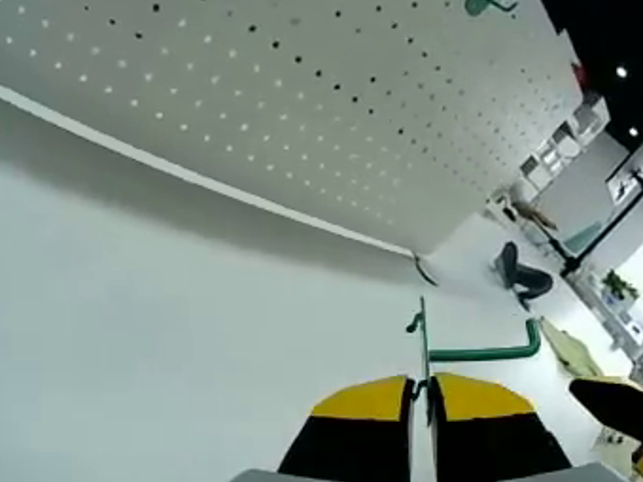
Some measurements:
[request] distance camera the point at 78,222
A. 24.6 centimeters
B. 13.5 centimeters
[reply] A.
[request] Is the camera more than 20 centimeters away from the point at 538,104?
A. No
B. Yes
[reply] B.
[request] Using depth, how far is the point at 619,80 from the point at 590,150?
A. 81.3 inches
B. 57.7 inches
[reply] B.
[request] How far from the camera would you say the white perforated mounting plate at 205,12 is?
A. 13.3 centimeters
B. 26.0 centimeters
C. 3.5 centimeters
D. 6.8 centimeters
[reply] B.
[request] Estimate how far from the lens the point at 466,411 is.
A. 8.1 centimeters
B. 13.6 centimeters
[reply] A.
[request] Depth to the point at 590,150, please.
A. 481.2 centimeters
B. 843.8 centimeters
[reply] A.
